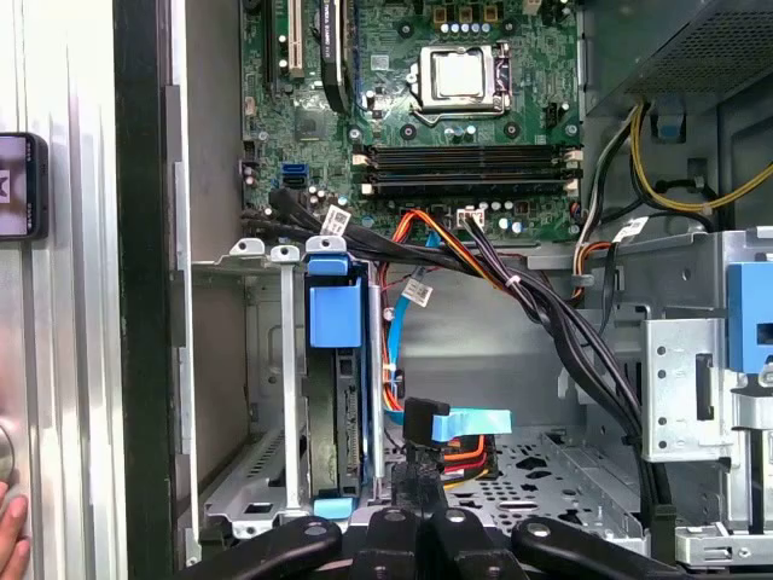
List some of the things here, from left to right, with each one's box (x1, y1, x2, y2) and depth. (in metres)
- black electronic device: [0, 133, 48, 240], 0.349 m
- green motherboard: [243, 0, 581, 245], 0.340 m
- black cable bundle: [243, 188, 473, 274], 0.297 m
- silver CPU processor: [408, 44, 510, 112], 0.339 m
- black cable bundle: [466, 220, 672, 523], 0.264 m
- yellow cable: [632, 105, 773, 214], 0.320 m

